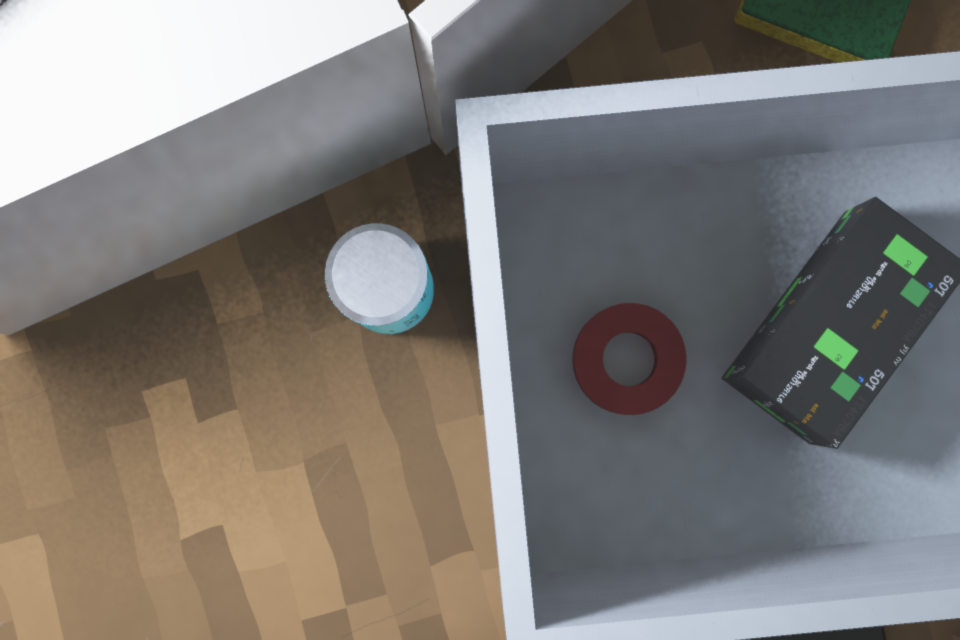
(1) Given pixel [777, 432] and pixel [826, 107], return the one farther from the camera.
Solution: Pixel [777, 432]
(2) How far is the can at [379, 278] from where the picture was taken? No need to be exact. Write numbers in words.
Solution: Eighty-three centimetres
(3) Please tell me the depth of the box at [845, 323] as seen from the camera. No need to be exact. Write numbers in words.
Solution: Eighty-eight centimetres
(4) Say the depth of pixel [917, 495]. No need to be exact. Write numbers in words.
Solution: Ninety-five centimetres
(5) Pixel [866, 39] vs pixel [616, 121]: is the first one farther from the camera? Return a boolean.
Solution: True
